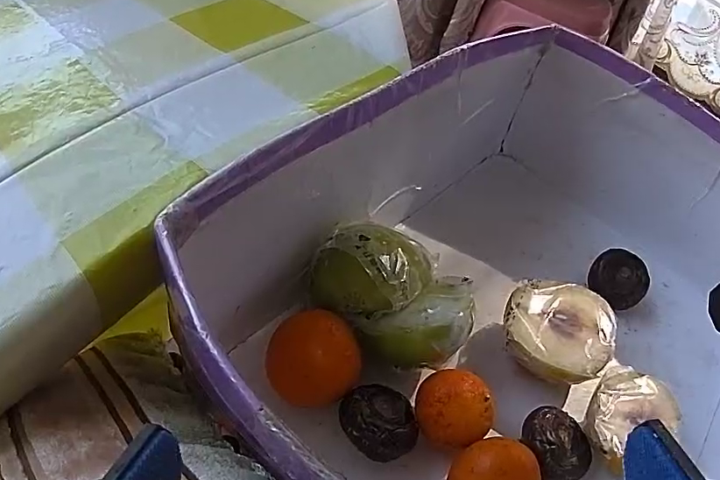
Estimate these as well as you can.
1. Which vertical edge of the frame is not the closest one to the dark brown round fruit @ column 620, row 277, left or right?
Left.
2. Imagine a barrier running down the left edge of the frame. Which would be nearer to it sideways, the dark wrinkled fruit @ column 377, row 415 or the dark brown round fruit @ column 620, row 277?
The dark wrinkled fruit.
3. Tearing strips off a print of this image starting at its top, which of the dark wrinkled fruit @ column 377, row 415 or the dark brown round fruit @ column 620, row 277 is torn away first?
The dark brown round fruit.
